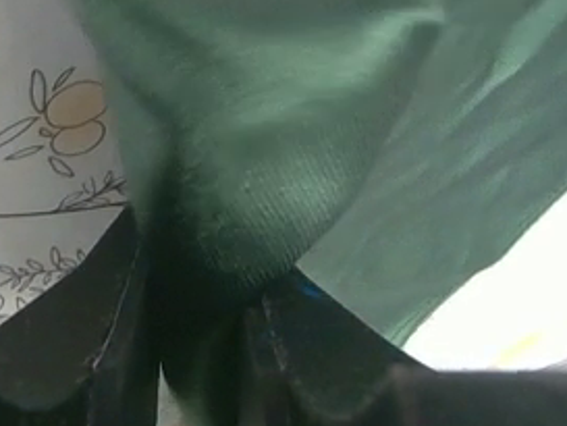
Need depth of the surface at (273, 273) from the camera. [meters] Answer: 0.107 meters.
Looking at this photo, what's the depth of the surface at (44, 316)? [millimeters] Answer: 89 millimeters.
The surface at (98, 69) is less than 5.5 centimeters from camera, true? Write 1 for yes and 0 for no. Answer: 0
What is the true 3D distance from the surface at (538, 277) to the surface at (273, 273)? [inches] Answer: 10.5 inches.
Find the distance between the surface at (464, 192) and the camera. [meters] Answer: 0.227 meters.
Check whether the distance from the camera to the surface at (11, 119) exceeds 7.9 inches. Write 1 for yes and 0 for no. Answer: 0
